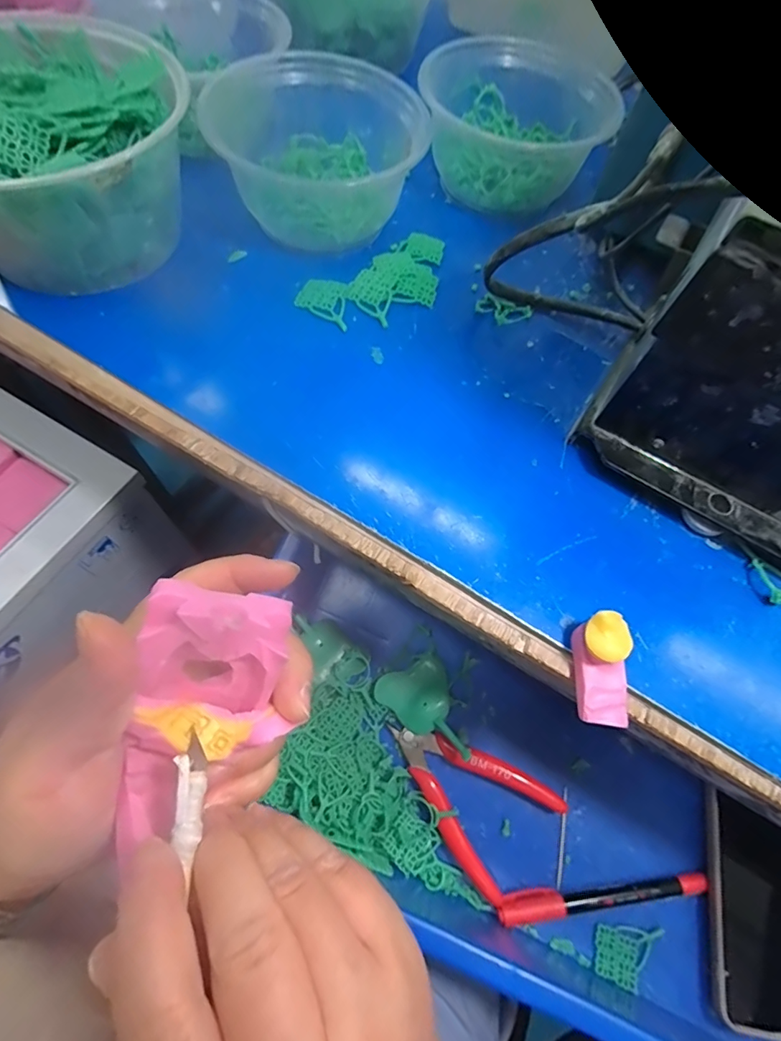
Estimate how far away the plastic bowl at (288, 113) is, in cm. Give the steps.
Edges: (198, 124), (430, 124)
Physical size parallel to the image plane ≈ 15.0 cm
Size in the image = 430 - 198 = 232 px
Focal length ≈ 470 px
Depth = focal length · physical size / size in the image = 470 · 15.0 / 232 = 30.4 cm
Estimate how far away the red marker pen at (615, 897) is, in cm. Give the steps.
Edges: (496, 911), (708, 881)
Physical size parallel to the image plane ≈ 13.4 cm
Size in the image = √((708 - 496)² + (911 - 881)²) = 214 px
Depth = focal length · physical size / size in the image = 470 · 13.4 / 214 = 29.4 cm
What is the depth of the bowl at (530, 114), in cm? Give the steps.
Edges: (425, 103), (624, 104)
Physical size parallel to the image plane ≈ 13.9 cm
Size in the image = √((624 - 425)² + (104 - 103)²) = 199 px
Depth = focal length · physical size / size in the image = 470 · 13.9 / 199 = 32.8 cm
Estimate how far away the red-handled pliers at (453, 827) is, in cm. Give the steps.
Edges: (407, 730), (498, 909)
Physical size parallel to the image plane ≈ 13.4 cm
Size in the image = √((498 - 407)² + (909 - 730)²) = 201 px
Depth = focal length · physical size / size in the image = 470 · 13.4 / 201 = 31.3 cm
